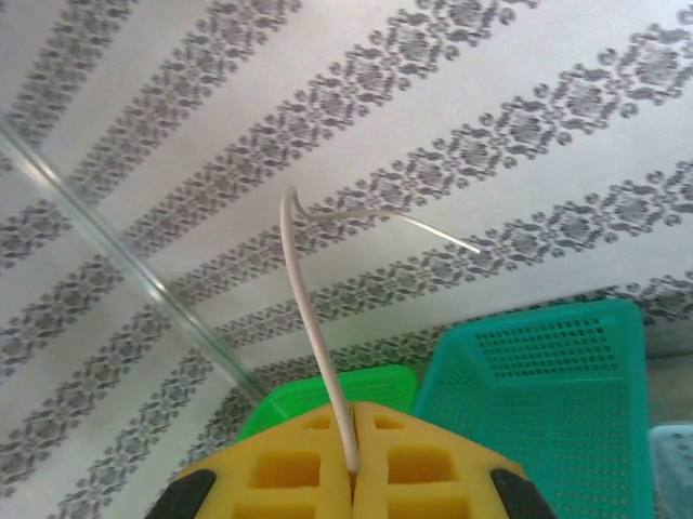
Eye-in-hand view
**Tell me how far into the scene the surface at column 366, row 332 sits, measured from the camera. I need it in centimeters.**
Its depth is about 74.8 centimeters.

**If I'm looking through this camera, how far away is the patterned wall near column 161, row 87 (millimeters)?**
Roughly 594 millimeters from the viewpoint.

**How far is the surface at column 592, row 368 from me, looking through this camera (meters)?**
I'd estimate 0.546 meters.

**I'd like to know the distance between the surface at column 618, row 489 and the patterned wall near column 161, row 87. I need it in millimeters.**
Roughly 743 millimeters in a straight line.

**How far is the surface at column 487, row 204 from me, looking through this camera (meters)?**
I'd estimate 0.518 meters.

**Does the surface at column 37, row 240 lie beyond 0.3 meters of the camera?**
yep

